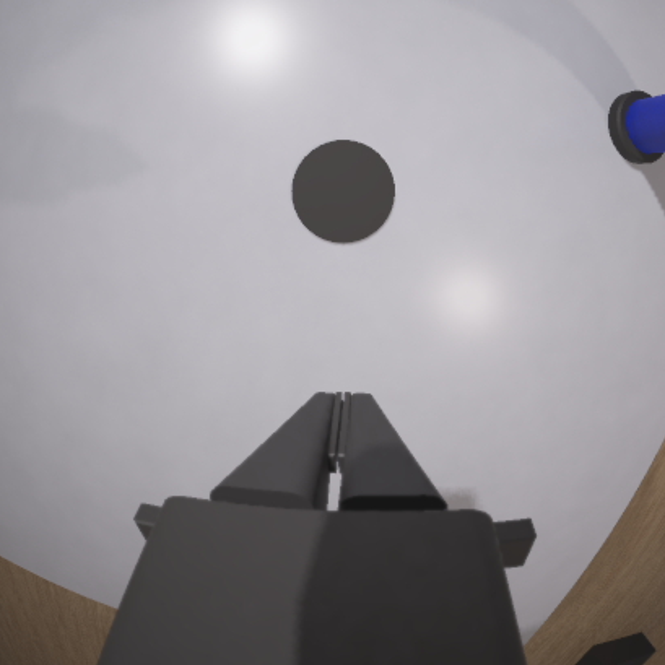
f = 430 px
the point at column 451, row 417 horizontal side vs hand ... right
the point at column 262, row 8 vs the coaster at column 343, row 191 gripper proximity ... coaster at column 343, row 191
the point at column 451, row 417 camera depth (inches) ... 18.5
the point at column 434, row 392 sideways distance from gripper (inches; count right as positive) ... +2.8
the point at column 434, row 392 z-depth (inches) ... 18.1
